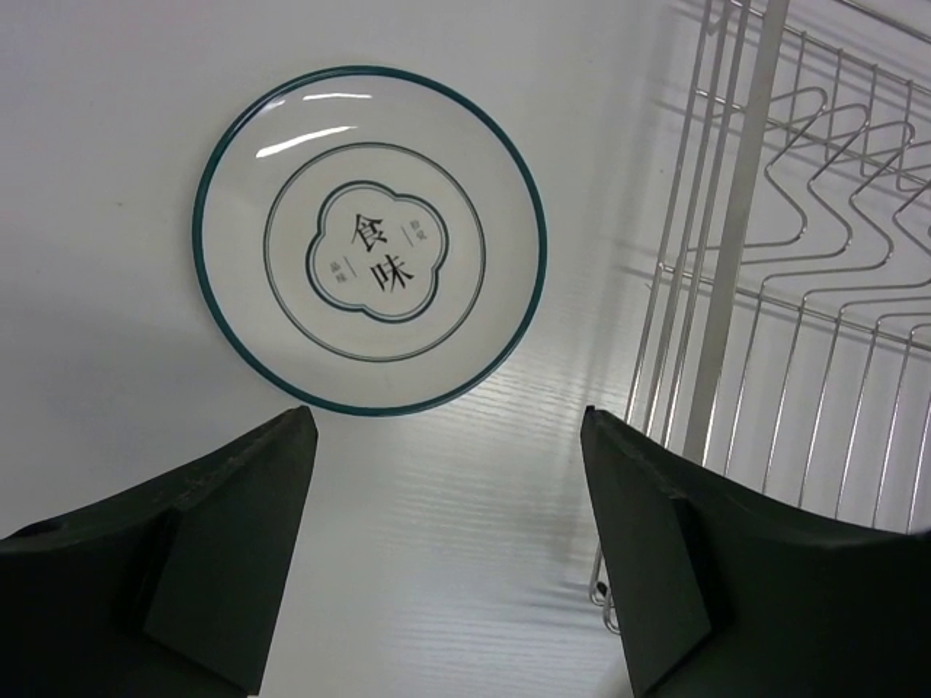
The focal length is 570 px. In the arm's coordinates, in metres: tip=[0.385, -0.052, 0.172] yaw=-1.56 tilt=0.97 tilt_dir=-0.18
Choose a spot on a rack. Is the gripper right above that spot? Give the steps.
Rack: pixel (783, 355)
Going straight down, the gripper lands at: (376, 406)
Error right in the picture: about 0.267 m
Error up in the picture: about 0.029 m
Picture right, in the arm's axes = (cos(yaw), sin(yaw)) = (cos(-1.56), sin(-1.56)) = (0.011, -1.000)
Picture up, in the arm's axes = (-sin(yaw), cos(yaw)) = (1.000, 0.011)
Move = error right * picture right + error up * picture up = 0.267 * (0.011, -1.000) + 0.029 * (1.000, 0.011) = (0.032, -0.267) m
Target = tip + move = (0.385, -0.052) + (0.032, -0.267) = (0.417, -0.319) m
Length of the move = sqrt(0.032^2 + (-0.267)^2) = 0.269 m
Lined up (within 0.02 m)? 0.269 >= 0.02, so no
